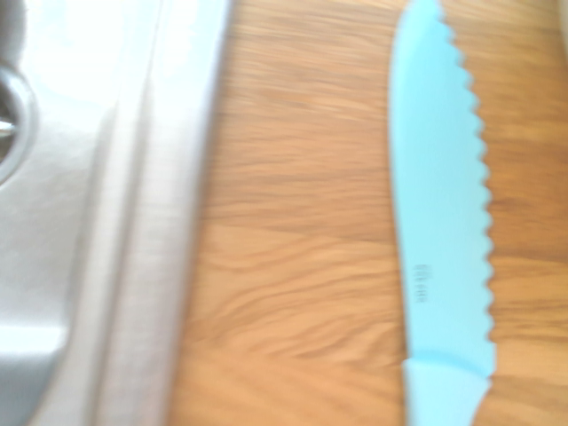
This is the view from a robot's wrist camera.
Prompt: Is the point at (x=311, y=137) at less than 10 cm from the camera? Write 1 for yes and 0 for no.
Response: 0

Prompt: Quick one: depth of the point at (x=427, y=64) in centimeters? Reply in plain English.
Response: It's roughly 21.7 cm from the lens.

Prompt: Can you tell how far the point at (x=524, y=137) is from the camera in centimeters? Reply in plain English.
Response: Roughly 21.7 cm.

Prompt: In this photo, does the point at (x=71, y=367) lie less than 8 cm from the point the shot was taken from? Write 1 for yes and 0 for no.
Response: 0

